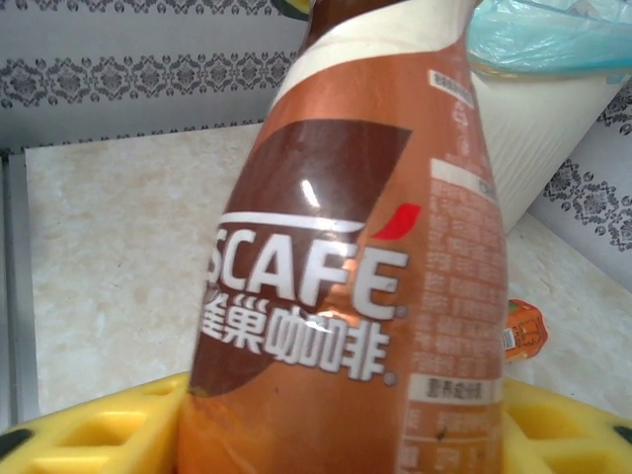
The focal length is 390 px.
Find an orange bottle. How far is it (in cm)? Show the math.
Location: (523, 332)
Opposite edges: (526, 302), (526, 357)
Apparent span = 357 - 302 = 55 px
Physical span ≈ 5.6 cm
Depth = focal length × physical span / apparent span = 390 × 5.6 / 55 = 39.7 cm
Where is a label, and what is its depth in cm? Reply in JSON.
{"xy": [336, 297], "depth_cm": 5.8}
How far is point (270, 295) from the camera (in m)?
0.06
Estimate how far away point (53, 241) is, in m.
0.45
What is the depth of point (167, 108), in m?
0.70
